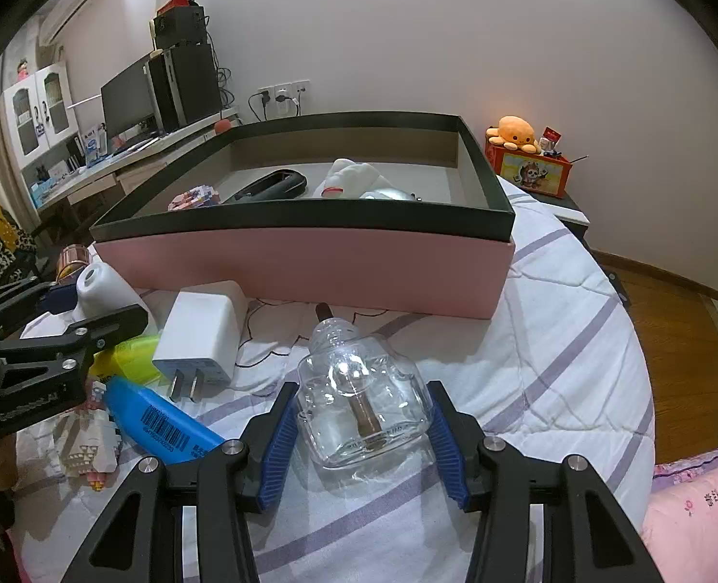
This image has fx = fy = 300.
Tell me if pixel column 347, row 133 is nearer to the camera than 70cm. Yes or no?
yes
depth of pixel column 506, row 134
85.2cm
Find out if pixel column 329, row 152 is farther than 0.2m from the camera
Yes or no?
yes
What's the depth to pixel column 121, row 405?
9.7cm
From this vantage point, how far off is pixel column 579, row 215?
82.8cm
